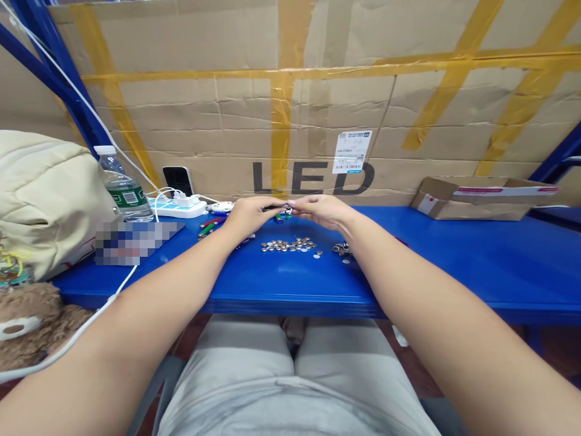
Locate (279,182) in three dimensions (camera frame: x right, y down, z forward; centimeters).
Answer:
(-3.3, -13.3, 54.7)

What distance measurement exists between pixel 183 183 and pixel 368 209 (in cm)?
59.4

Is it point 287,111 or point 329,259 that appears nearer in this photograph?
point 329,259

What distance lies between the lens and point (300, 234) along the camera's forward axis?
407 millimetres

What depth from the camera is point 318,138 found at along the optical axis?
47.9 cm

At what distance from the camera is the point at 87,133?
0.391 meters

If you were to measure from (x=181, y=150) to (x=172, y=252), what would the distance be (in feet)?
1.151

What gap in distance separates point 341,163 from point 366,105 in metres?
0.160

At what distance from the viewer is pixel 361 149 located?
506mm

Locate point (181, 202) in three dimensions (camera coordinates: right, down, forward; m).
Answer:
(-0.284, -0.053, 0.464)

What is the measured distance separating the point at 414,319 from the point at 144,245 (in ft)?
1.794

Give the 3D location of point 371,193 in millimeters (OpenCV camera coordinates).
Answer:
(229, -93, 589)

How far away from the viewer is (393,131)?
18.86 inches

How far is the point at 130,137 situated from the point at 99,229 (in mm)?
315

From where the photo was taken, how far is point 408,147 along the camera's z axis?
0.510 meters

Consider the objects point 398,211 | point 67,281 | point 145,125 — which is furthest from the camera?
point 398,211

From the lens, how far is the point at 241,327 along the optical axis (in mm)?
421

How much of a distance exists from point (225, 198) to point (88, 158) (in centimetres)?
32.1

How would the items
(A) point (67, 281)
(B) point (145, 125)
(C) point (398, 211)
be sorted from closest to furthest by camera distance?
(A) point (67, 281)
(B) point (145, 125)
(C) point (398, 211)

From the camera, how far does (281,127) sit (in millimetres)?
455

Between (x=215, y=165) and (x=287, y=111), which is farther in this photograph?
(x=215, y=165)

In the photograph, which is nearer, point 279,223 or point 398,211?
point 279,223

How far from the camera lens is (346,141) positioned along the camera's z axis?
0.487 m
